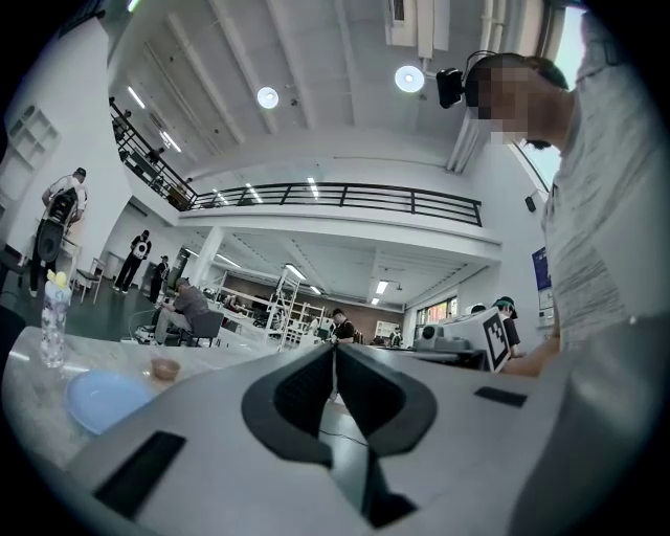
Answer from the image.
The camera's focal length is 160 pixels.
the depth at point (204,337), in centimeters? Around 166.9 cm
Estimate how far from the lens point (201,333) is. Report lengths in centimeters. Around 163.0 cm
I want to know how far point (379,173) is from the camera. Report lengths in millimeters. Around 3250 mm
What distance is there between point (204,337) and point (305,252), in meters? Around 2.883 m
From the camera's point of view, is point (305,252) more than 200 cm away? Yes
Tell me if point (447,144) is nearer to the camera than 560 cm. Yes
